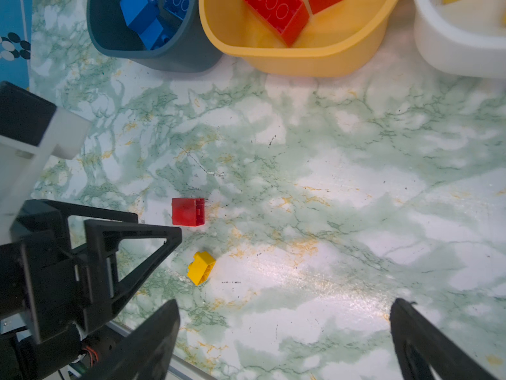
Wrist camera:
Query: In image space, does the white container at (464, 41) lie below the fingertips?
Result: No
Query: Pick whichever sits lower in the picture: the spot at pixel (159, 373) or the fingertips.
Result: The spot at pixel (159, 373)
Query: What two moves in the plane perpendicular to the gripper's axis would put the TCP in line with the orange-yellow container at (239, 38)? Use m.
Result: Left 0.043 metres, up 0.118 metres
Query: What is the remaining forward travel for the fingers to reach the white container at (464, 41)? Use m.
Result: 0.079 metres
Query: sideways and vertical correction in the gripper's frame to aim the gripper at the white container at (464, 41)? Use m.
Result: Right 0.102 metres, up 0.102 metres
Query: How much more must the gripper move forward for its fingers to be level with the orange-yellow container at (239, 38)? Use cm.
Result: 21.0 centimetres
